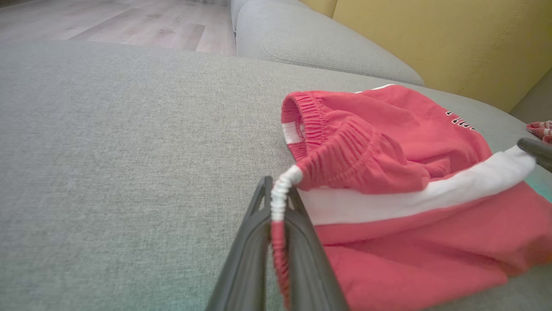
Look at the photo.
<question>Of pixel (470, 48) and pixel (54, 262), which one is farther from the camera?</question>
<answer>pixel (470, 48)</answer>
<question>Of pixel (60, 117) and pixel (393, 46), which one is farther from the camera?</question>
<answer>pixel (393, 46)</answer>
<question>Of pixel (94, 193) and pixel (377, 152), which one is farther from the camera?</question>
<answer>pixel (94, 193)</answer>
